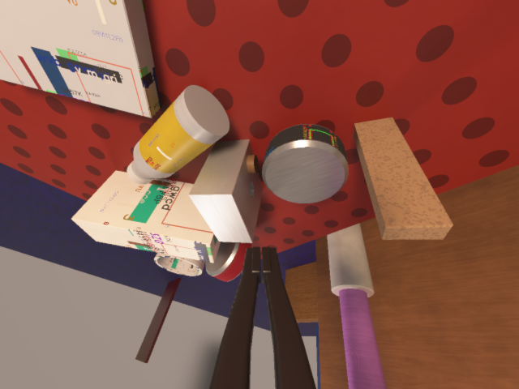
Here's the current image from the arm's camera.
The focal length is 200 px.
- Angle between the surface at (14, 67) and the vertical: 90 degrees
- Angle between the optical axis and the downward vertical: 49 degrees
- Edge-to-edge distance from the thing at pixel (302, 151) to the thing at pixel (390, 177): 1.1 centimeters
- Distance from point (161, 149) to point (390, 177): 18.6 centimeters
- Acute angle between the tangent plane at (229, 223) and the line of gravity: 90 degrees
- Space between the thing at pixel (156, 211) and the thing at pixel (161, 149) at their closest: 1.9 centimeters
